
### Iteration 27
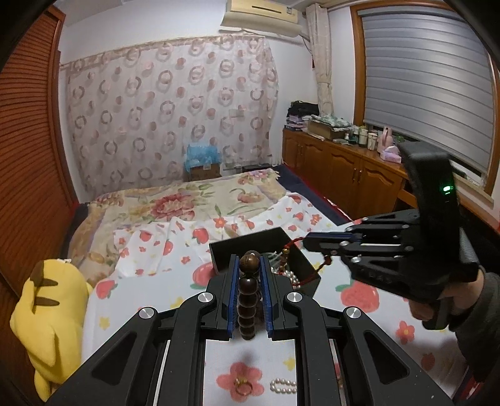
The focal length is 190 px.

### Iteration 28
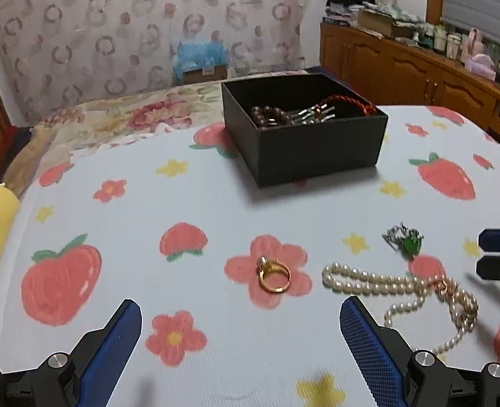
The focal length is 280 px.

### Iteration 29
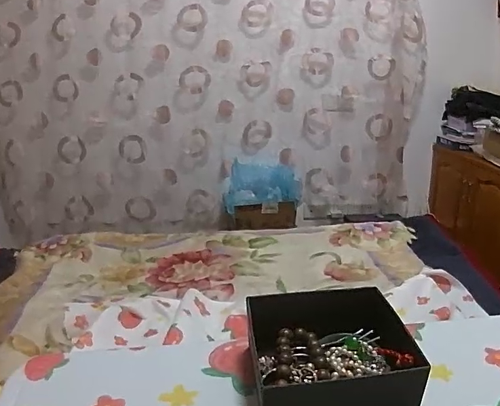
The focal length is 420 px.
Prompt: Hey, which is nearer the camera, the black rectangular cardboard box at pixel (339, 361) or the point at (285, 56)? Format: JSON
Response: {"answer": "black rectangular cardboard box at pixel (339, 361)"}

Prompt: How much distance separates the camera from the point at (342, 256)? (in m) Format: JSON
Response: {"answer_m": 1.286}

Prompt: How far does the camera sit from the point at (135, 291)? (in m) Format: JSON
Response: {"answer_m": 1.118}

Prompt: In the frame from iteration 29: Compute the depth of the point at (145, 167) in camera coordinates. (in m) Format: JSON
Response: {"answer_m": 2.110}

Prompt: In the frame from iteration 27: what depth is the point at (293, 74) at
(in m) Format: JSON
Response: {"answer_m": 1.808}

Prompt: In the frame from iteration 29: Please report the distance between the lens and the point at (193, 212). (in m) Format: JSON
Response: {"answer_m": 2.209}

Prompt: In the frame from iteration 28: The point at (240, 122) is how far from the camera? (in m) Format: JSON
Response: {"answer_m": 0.247}

